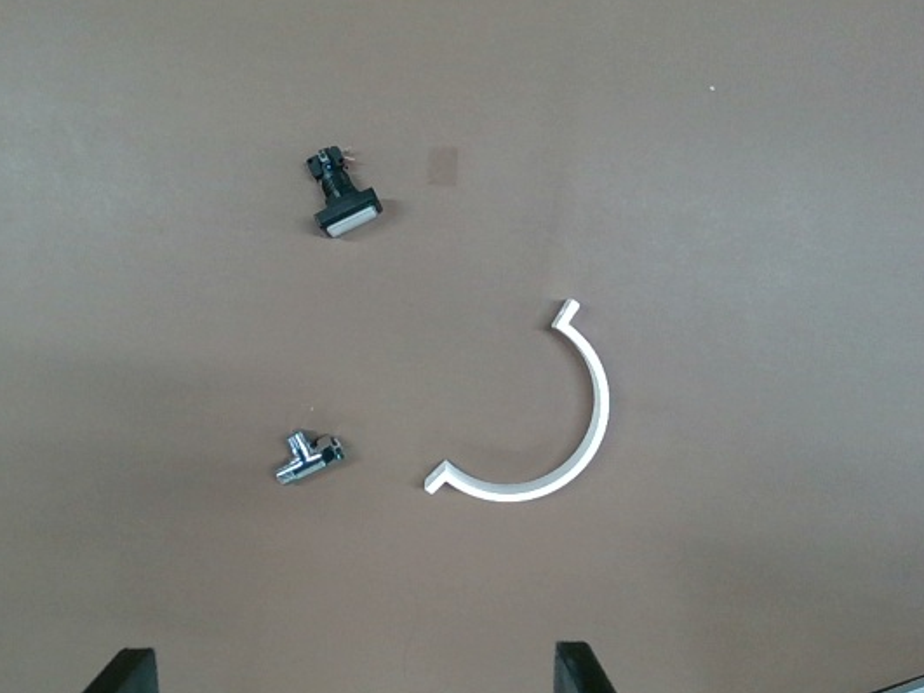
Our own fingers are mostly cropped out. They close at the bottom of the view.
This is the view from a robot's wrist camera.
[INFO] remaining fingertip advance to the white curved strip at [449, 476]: 39.4 cm.
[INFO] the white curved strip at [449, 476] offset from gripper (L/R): Right by 4.9 cm.
